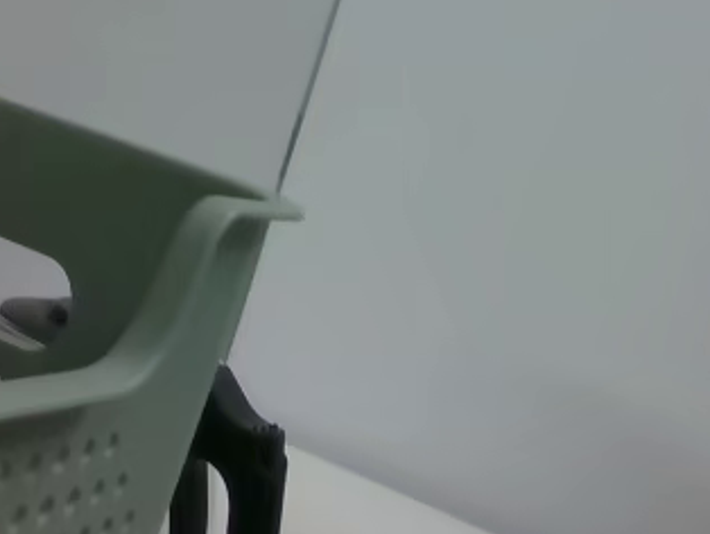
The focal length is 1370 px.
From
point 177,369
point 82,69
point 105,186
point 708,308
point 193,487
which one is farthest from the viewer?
point 708,308

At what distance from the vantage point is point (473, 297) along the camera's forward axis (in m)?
0.858

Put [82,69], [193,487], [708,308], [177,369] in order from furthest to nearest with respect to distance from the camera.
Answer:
[708,308], [82,69], [193,487], [177,369]

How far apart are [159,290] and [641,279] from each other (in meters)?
0.587

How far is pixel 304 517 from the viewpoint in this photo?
0.759 meters

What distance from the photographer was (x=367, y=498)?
832 mm

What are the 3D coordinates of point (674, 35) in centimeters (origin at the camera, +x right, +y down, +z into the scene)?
(18.9, -13.7, 81.2)

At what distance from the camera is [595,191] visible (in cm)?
83.0

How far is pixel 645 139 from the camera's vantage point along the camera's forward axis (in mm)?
820

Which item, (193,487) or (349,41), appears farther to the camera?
(349,41)

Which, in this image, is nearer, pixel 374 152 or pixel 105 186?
pixel 105 186

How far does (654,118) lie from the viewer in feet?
2.683

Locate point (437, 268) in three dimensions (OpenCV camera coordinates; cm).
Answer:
(5.2, 0.1, 86.5)

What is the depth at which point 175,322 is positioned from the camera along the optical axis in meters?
0.274

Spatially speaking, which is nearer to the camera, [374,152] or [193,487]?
[193,487]

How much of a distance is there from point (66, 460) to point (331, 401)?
0.630m

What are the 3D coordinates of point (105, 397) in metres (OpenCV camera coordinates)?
(-0.045, 0.024, 0.253)

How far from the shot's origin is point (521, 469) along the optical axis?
853 millimetres

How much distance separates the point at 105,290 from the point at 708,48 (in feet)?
1.754

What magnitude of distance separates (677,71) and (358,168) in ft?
0.677

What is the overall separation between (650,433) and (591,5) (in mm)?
258

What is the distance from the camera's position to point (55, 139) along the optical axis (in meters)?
0.378

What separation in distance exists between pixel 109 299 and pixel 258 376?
1.787 feet
